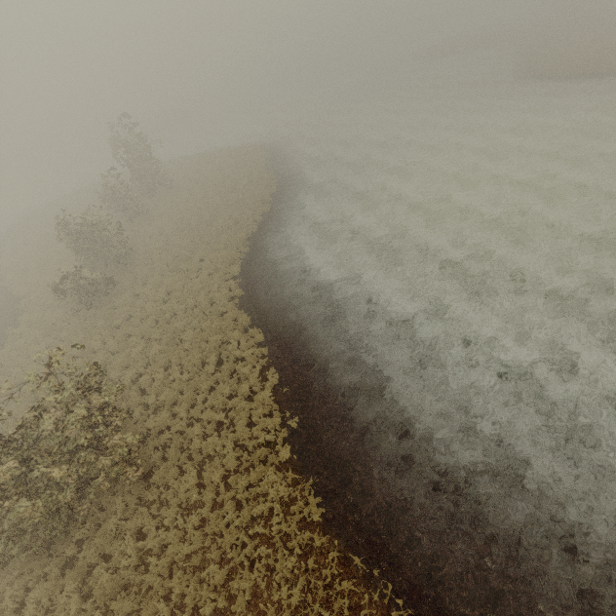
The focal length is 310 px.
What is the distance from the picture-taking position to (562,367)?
11879 millimetres

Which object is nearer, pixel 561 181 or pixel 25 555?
pixel 25 555

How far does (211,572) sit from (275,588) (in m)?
1.95

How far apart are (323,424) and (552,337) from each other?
10.1m

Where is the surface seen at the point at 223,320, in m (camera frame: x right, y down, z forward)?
(-4.75, 0.67, 17.61)

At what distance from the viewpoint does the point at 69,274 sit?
1972cm

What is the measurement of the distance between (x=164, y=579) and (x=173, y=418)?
5.57 metres

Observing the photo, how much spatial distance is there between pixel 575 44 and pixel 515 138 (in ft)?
101

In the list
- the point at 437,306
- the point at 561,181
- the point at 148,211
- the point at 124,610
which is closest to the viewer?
the point at 124,610

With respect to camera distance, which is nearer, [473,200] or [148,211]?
[473,200]

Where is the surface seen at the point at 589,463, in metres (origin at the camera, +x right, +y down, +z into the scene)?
(8.63, 4.76, 9.56)

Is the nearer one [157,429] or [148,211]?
[157,429]

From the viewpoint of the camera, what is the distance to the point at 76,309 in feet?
69.4

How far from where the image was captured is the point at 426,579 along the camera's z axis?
8.42 m

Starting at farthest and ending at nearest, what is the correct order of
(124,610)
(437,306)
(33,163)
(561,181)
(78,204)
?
(33,163) → (78,204) → (561,181) → (437,306) → (124,610)

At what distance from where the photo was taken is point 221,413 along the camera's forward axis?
1302cm

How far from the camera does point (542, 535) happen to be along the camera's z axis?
8.59 m

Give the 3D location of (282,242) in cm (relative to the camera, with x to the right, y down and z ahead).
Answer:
(-185, -477, 2250)
